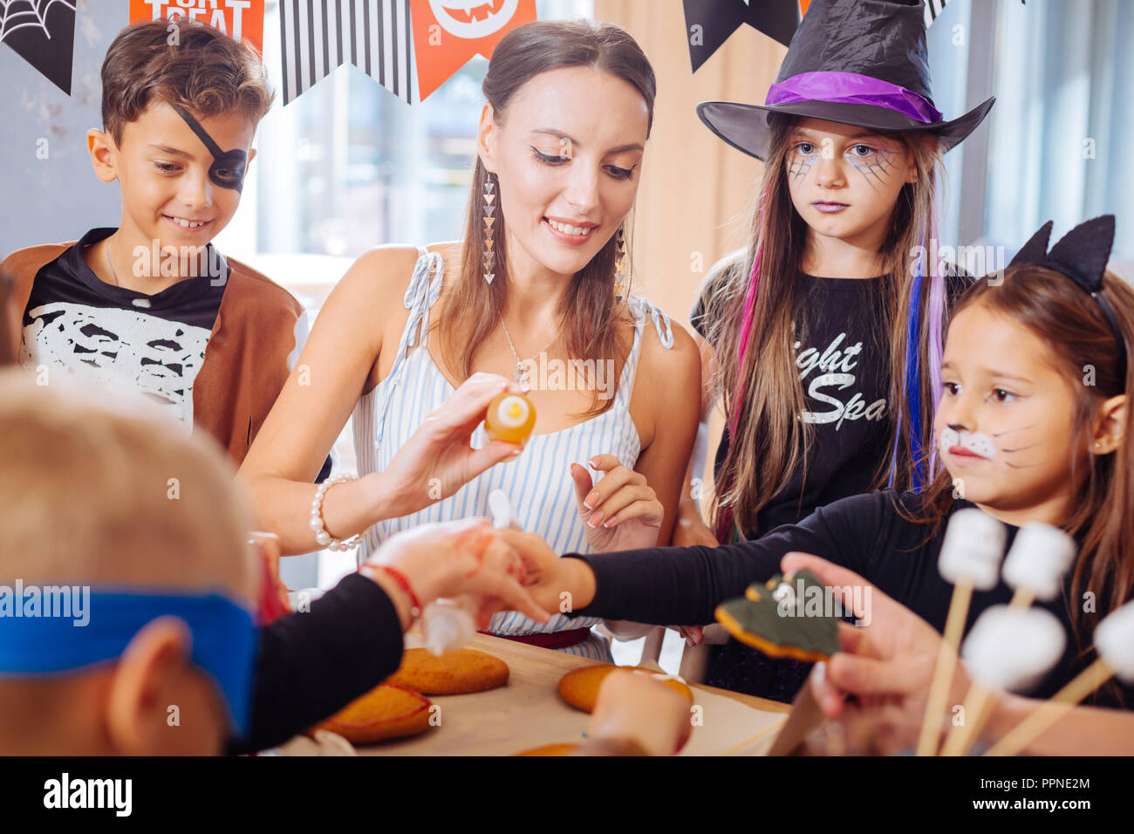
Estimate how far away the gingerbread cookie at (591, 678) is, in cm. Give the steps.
Opposite edges: (558, 695), (684, 681)
Real size ≈ 11.9 cm
Size in pixels = sqrt((684 - 558)^2 + (695 - 681)^2) = 127 px
Focal length ≈ 980 px
Distance = focal length * real size / size in pixels = 980 * 11.9 / 127 = 91.8 cm
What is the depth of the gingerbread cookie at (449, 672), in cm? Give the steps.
Opposite edges: (392, 676), (509, 675)
Real size ≈ 11.3 cm
Size in pixels = sqrt((509 - 392)^2 + (676 - 675)^2) = 117 px
Distance = focal length * real size / size in pixels = 980 * 11.3 / 117 = 94.6 cm
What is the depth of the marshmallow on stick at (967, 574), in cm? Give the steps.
Opposite edges: (980, 509), (924, 756)
Real size ≈ 24.3 cm
Size in pixels = sqrt((980 - 924)^2 + (756 - 509)^2) = 253 px
Distance = focal length * real size / size in pixels = 980 * 24.3 / 253 = 94.1 cm
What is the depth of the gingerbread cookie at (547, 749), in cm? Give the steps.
Opposite edges: (515, 753), (576, 753)
Real size ≈ 4.9 cm
Size in pixels = 576 - 515 = 61 px
Distance = focal length * real size / size in pixels = 980 * 4.9 / 61 = 78.7 cm
